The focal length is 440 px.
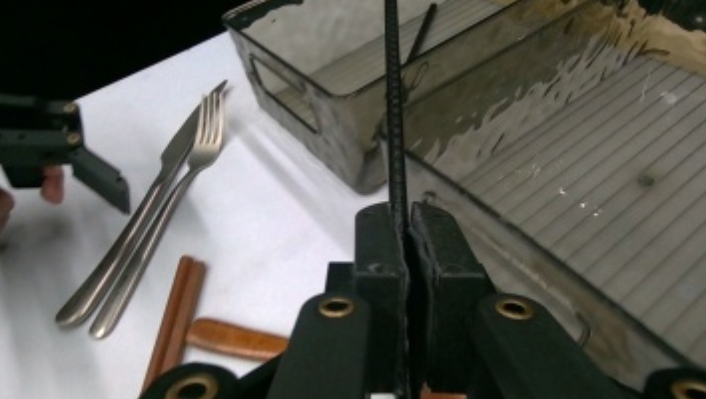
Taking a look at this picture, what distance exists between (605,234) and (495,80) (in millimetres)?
101

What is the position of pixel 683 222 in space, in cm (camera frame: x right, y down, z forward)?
(17.4, 1.2, 22.5)

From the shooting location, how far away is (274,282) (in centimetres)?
24.6

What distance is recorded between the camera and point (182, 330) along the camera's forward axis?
228 millimetres

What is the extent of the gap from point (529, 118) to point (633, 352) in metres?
0.18

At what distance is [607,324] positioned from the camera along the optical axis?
0.13 m

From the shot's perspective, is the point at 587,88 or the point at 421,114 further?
the point at 587,88

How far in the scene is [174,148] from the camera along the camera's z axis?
1.108ft

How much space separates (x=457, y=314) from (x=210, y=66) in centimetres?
41.0

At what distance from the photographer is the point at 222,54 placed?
434mm

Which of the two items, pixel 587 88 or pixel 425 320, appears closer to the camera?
pixel 425 320

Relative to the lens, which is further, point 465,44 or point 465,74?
point 465,44

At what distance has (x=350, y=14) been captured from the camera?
0.37m

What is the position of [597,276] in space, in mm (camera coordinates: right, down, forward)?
(122, 38, 213)

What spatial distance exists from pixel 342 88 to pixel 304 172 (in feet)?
0.31

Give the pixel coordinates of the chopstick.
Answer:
(395,116)

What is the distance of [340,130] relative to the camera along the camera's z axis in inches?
9.44

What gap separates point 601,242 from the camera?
0.23m
